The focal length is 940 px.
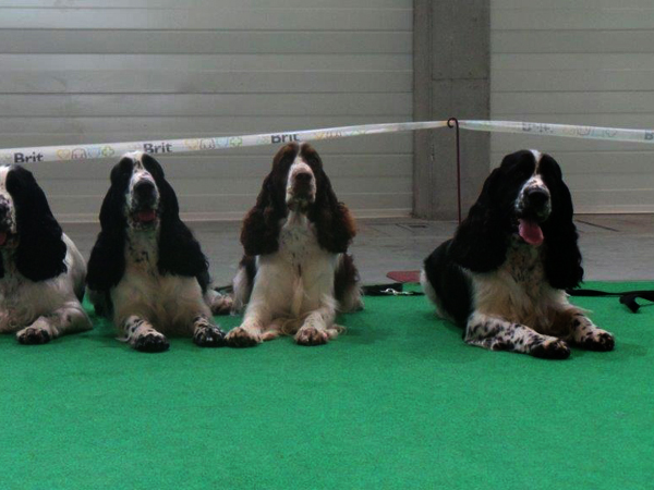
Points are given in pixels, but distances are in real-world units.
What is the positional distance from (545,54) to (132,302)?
28.2 ft

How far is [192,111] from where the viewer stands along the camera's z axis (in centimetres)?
1179

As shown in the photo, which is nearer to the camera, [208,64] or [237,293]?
[237,293]

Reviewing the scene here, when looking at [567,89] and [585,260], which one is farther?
[567,89]

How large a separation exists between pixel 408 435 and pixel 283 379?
937 mm

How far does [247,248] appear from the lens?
522cm

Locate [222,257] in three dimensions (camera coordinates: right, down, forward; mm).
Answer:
(-942, 113, 8442)

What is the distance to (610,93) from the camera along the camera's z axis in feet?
40.4

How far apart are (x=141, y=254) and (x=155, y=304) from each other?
0.94 feet

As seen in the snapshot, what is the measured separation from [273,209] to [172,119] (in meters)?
6.94

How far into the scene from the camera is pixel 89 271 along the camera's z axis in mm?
5035

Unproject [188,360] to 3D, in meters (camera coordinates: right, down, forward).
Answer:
(-0.66, 0.55, 4.44)

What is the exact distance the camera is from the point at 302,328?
4913mm

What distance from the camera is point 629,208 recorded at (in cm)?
1254

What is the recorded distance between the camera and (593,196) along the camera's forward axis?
12.4 m

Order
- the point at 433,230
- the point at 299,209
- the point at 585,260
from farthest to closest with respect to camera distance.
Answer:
the point at 433,230
the point at 585,260
the point at 299,209

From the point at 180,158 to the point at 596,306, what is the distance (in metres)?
6.90

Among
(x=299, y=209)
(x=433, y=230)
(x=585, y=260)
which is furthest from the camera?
(x=433, y=230)

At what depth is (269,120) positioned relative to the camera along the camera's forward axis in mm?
12002

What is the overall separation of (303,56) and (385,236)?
311 cm

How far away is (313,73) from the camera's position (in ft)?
39.3

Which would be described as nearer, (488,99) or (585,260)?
(585,260)

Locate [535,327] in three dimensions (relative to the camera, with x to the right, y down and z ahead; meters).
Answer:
(1.08, 0.43, 4.92)
